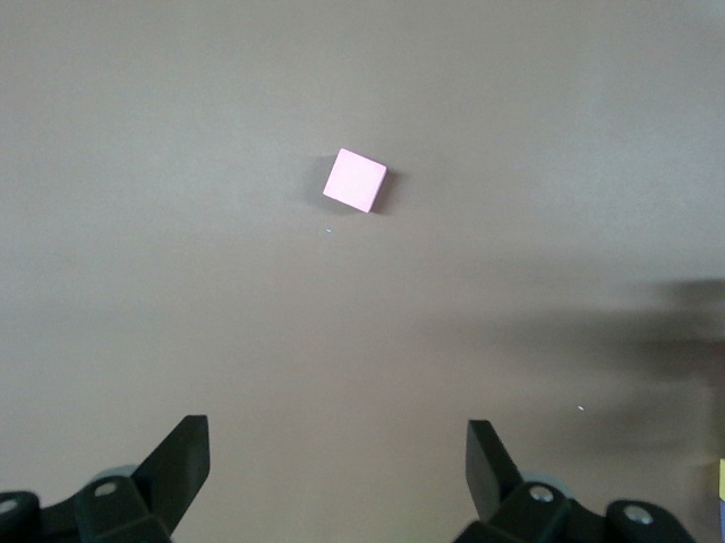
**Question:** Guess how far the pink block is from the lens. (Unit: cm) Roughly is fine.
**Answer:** 53

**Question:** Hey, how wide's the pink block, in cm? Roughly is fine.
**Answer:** 6

